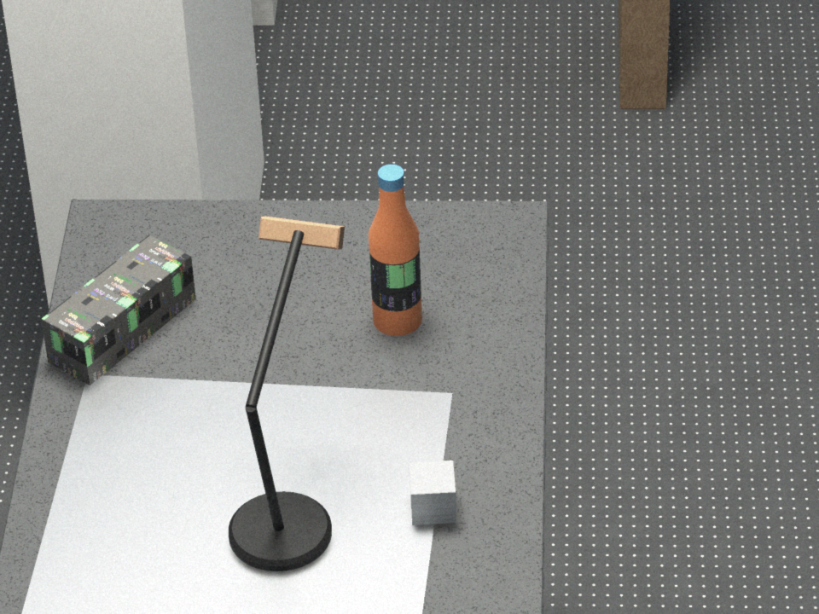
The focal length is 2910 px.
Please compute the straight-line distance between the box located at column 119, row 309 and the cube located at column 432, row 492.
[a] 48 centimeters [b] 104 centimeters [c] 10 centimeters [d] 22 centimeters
a
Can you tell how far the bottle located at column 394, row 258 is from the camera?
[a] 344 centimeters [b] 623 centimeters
a
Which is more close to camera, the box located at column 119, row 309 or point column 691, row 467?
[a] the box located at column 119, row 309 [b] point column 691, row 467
a
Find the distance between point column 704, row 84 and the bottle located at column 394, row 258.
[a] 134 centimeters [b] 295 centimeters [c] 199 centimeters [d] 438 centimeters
c
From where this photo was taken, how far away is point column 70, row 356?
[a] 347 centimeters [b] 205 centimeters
a
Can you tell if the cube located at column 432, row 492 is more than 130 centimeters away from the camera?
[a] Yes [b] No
a
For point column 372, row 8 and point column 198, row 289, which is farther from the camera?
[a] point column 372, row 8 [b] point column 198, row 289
a
